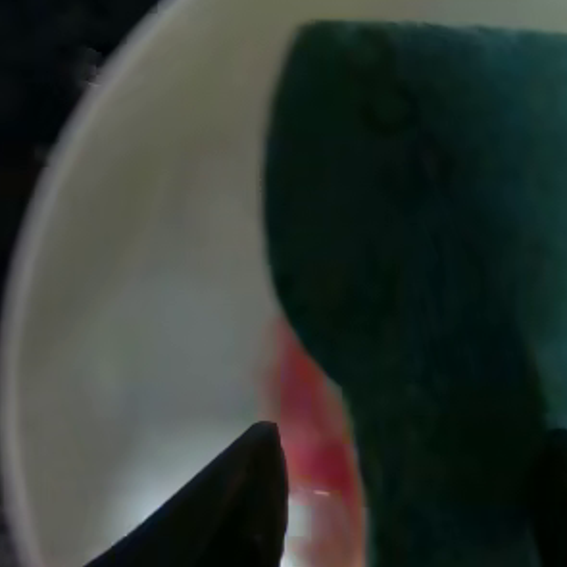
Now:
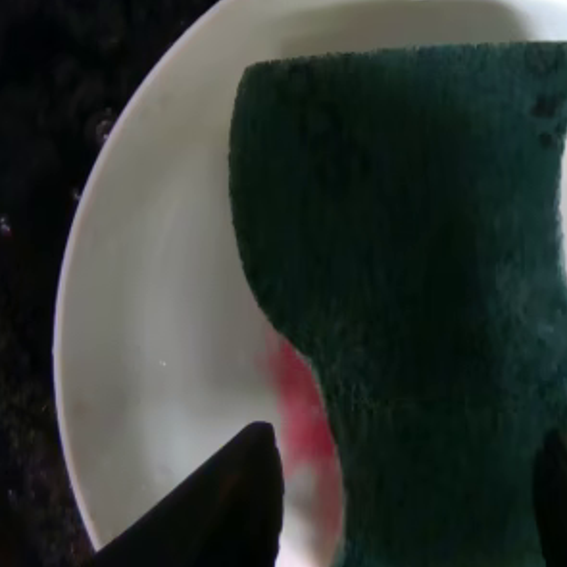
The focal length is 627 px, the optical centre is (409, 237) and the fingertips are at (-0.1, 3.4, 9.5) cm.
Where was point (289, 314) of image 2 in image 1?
[325, 336]
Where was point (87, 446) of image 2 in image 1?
[42, 474]
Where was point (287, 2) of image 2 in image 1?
out of view
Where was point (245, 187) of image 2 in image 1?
[285, 175]
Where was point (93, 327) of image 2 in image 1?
[59, 330]
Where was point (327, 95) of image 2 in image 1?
[405, 73]
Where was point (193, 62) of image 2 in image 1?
[213, 9]
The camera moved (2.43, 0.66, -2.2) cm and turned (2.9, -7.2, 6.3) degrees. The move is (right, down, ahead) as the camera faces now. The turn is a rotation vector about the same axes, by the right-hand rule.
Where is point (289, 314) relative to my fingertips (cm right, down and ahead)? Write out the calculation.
In image 1: (325, 336)
Lens distortion: small
With the camera's turn undone = (325, 336) rotated by (-2.9, 7.2, -6.3) degrees = (417, 372)
Disparity in x = 417 - 289 = 128 px
Pixels from centre = 417 - 409 = 8 px
Depth = (focal length * move right - pixels from centre * move ahead) / disparity = (627 * 2.43 - 8 * (-2.2)) / 128 = (1523.61 - (-17.6)) / 128 = 1541.21 / 128 = 12.0 cm
Right of the camera = (x - centre x) * depth / focal length = (289 - 409) * 12.0 / 627 = -2.3 cm
Down from the camera = (y - centre y) * depth / focal length = (314 - 237) * 12.0 / 627 = 1.5 cm
Offset = (right, down, depth) - fingertips = (-2.3, 1.5, 12.0) - (-0.1, 3.4, 9.5) = (-2.2, -1.9, 2.5) cm
Would the fingertips close on that exact spot? no
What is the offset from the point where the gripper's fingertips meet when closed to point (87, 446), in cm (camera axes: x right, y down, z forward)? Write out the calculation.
In image 1: (42, 474)
Lens distortion: small
With the camera's turn undone = (42, 474) rotated by (-2.9, 7.2, -6.3) degrees = (162, 529)
Disparity in y = 529 - 446 = 83 px
Pixels from centre = 529 - 237 = 292 px
Depth = (focal length * move down - pixels from centre * move ahead) / disparity = (627 * 0.66 - 292 * (-2.2)) / 83 = (413.82 - (-642.4)) / 83 = 1056.22 / 83 = 12.7 cm
Right of the camera = (x - centre x) * depth / focal length = (87 - 409) * 12.7 / 627 = -6.5 cm
Down from the camera = (y - centre y) * depth / focal length = (446 - 237) * 12.7 / 627 = 4.2 cm
Offset = (right, down, depth) - fingertips = (-6.5, 4.2, 12.7) - (-0.1, 3.4, 9.5) = (-6.4, 0.8, 3.2) cm
Would the fingertips close on that exact spot? no
